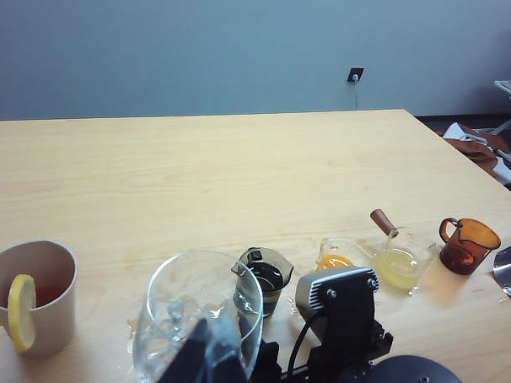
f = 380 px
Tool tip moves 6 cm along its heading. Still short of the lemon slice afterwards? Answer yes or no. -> yes
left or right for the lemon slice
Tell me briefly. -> Left, as far as I can tell.
